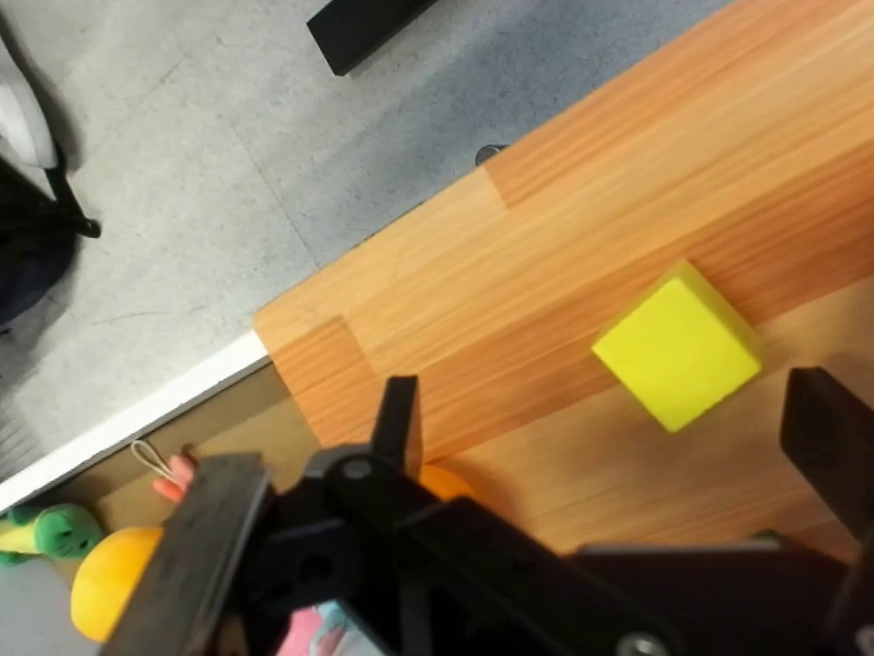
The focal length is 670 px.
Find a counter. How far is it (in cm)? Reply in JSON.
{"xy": [553, 273], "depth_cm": 19.0}
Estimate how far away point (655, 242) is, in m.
0.18
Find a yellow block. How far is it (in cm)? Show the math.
Pixel: (679, 353)
Opposite edges: (637, 303), (726, 397)
Size in the image = √((726 - 637)² + (397 - 303)²) = 129 px
Real size ≈ 3.0 cm
Distance from the camera = focal length × real size / size in the image = 670 × 3.0 / 129 = 15.6 cm
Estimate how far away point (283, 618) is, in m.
0.11
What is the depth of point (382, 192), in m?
0.82
